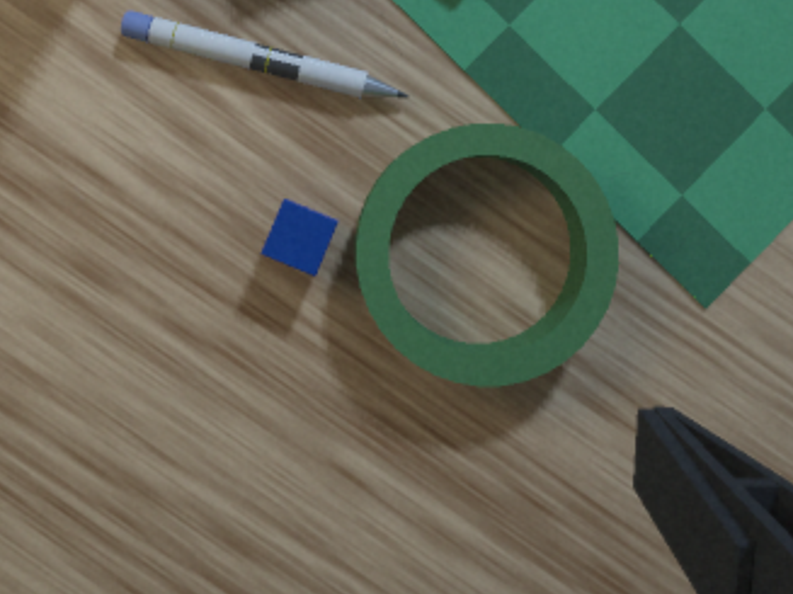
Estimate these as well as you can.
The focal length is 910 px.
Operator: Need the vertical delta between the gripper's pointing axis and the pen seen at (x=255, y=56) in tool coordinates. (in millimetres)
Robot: The pen seen at (x=255, y=56) is 43 millimetres up.
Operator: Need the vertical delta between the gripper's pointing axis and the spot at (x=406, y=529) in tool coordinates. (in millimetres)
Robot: The spot at (x=406, y=529) is 146 millimetres down.
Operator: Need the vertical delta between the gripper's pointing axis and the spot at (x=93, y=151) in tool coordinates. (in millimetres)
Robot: The spot at (x=93, y=151) is 5 millimetres up.
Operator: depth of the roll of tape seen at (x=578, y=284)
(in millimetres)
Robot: Close to 351 millimetres.
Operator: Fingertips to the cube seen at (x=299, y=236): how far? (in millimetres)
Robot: It's 212 millimetres.
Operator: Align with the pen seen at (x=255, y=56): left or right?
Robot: The pen seen at (x=255, y=56)? left.
